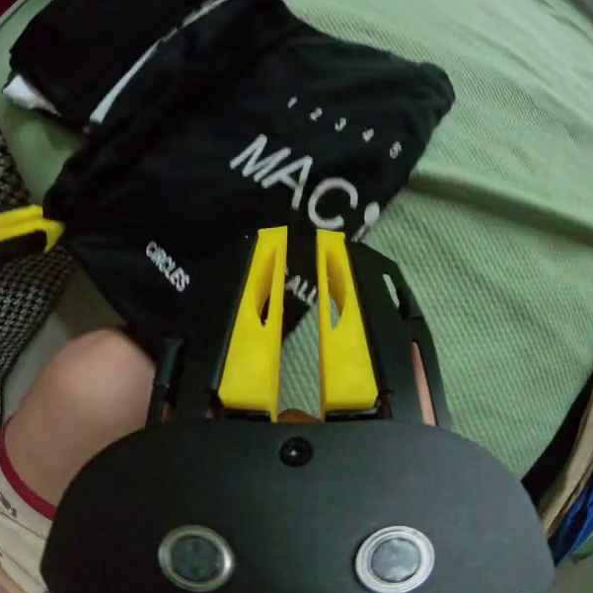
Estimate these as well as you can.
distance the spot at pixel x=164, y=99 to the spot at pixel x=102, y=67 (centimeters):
11.6
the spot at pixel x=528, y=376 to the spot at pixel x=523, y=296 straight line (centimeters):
8.6
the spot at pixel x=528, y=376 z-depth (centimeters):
23.1
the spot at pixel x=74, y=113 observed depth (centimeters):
22.6
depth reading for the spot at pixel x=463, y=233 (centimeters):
23.8
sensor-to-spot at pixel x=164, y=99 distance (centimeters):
23.3
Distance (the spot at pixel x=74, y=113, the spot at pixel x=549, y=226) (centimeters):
58.2
